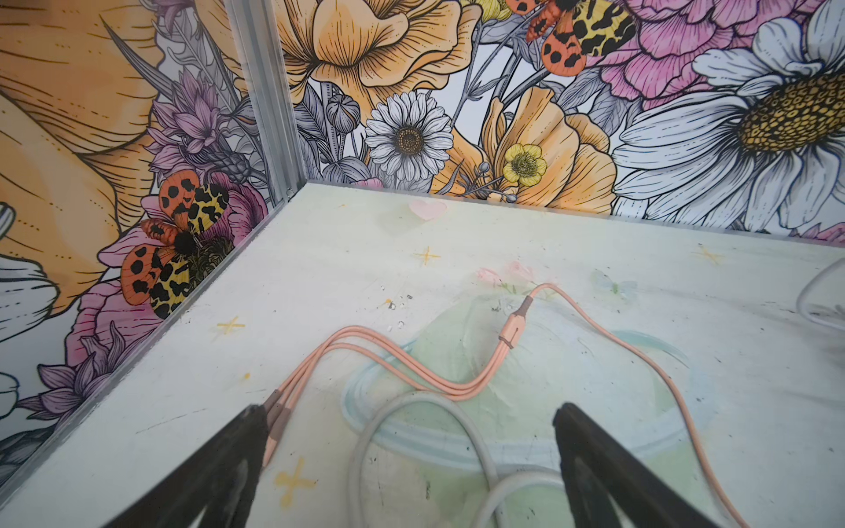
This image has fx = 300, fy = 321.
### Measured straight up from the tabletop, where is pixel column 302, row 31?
174 millimeters.

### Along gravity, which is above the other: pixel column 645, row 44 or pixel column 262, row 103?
Pixel column 645, row 44.

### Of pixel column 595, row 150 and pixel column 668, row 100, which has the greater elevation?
Pixel column 668, row 100.

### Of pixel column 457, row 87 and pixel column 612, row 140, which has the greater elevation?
Pixel column 457, row 87.

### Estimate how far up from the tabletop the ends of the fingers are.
110 millimeters.

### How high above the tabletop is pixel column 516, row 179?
18 millimeters.

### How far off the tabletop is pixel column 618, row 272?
0 millimeters.

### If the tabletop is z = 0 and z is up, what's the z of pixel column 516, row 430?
0 millimeters.

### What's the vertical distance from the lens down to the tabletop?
209 millimeters.

